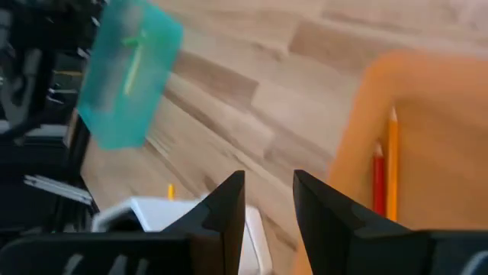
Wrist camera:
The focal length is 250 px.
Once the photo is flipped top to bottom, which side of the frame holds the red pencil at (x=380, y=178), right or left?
right

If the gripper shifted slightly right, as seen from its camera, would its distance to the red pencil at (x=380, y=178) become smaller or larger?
smaller

